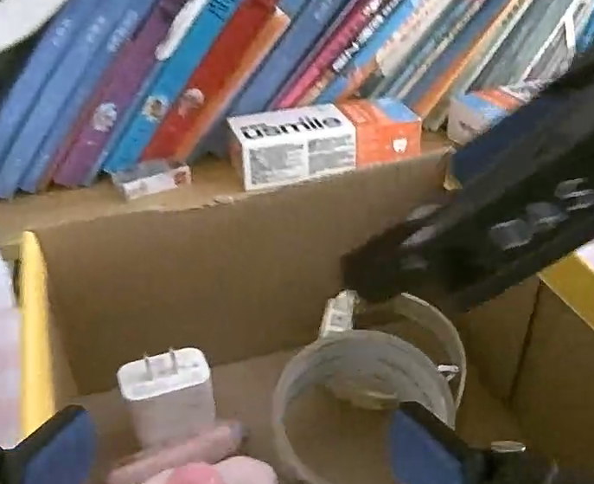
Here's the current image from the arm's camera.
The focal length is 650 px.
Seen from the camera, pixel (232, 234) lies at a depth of 33.7 cm.
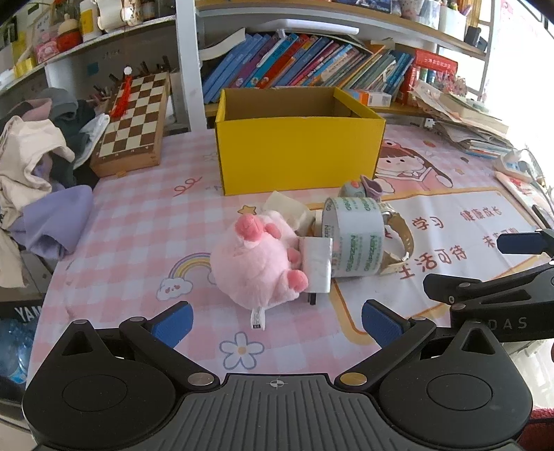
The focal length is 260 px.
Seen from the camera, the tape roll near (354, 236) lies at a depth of 22.6 cm.
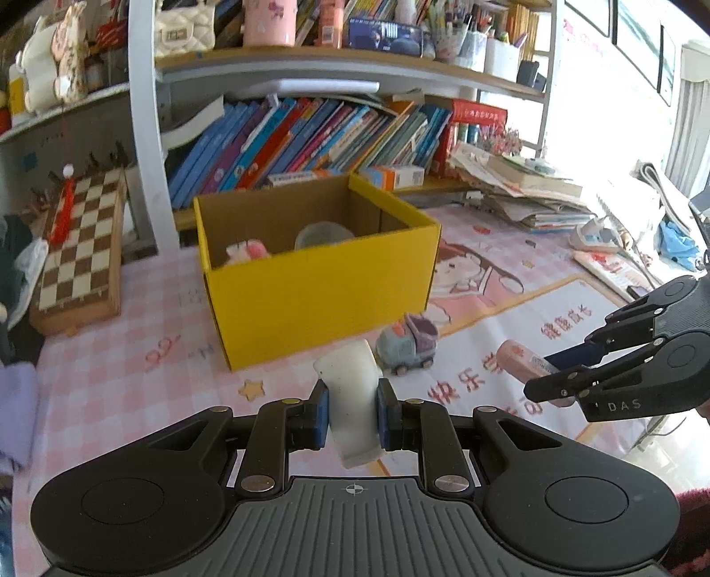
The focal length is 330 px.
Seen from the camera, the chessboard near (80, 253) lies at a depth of 34.5 cm.
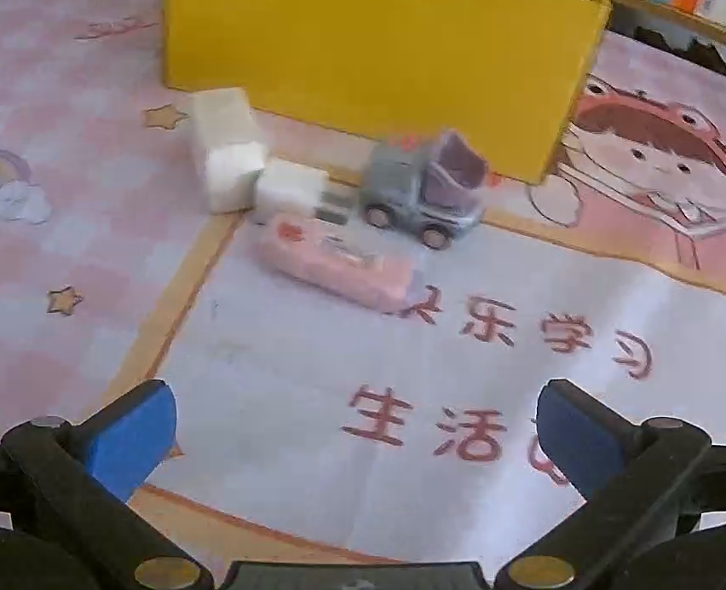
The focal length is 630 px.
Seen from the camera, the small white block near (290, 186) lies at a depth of 29.0 cm.
